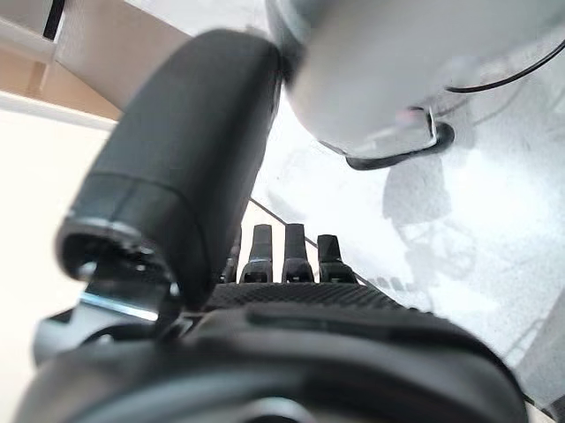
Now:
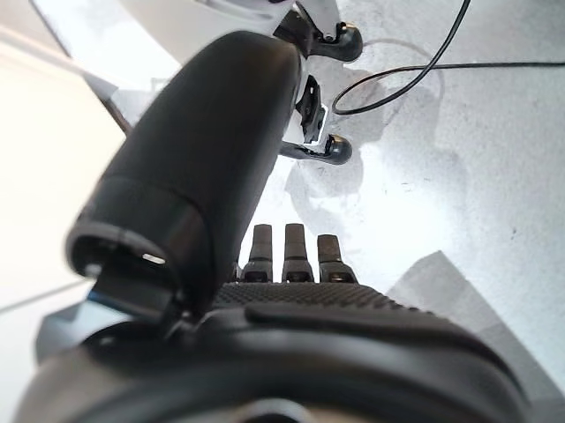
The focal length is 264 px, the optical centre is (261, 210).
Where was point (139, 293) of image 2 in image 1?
on the gripper
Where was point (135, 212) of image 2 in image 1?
on the gripper
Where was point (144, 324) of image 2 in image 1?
on the gripper
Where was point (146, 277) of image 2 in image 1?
on the gripper
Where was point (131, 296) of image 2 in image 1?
on the gripper
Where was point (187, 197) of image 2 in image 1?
on the gripper
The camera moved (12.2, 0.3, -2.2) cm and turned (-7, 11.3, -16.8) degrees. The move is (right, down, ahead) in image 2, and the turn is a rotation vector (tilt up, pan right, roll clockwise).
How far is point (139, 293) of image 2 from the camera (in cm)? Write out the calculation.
Match in image 1: it moves with the camera, so can't triangulate
Estimated depth ≈ 4.9 cm
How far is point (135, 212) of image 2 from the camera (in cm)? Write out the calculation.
Match in image 1: it moves with the camera, so can't triangulate
Estimated depth ≈ 4.8 cm
